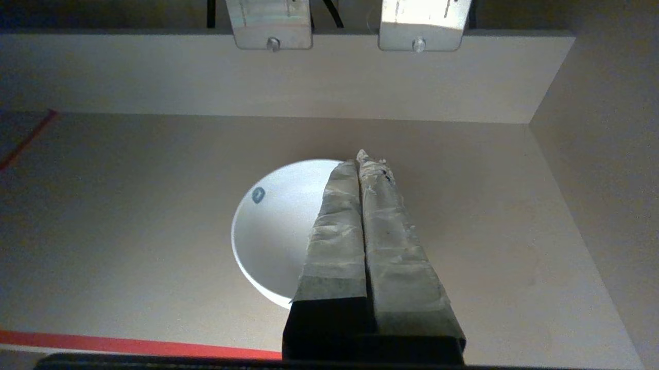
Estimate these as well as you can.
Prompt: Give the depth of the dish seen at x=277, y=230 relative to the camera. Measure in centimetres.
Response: around 25.9cm

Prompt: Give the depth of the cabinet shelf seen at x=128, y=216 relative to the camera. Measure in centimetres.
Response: around 31.7cm

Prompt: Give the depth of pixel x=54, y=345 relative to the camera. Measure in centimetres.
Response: around 24.1cm

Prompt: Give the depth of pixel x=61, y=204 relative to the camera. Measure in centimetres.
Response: around 33.1cm

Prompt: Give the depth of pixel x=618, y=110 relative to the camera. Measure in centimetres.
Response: around 24.4cm

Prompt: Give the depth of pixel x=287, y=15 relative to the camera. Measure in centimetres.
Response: around 29.8cm

